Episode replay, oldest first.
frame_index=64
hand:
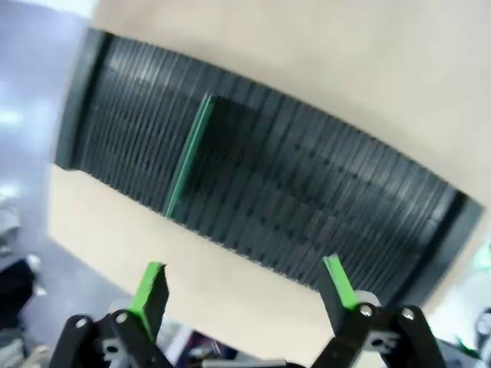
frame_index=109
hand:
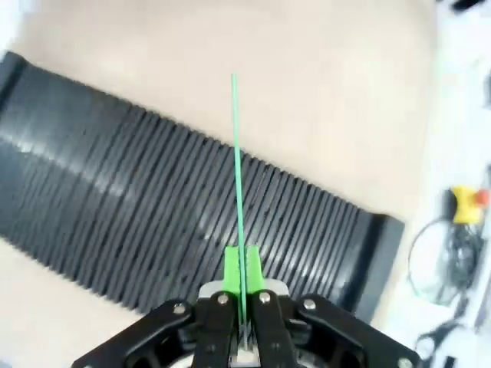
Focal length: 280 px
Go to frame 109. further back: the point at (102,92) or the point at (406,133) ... The point at (406,133).
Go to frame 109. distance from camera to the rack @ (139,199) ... 23.7 cm.
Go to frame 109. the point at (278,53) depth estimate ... 30.1 cm.
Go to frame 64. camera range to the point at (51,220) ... 38.8 cm.
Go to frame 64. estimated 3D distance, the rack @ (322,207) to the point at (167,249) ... 19.6 cm.
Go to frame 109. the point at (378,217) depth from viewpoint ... 26.9 cm.
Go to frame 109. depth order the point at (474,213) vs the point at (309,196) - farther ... The point at (474,213).
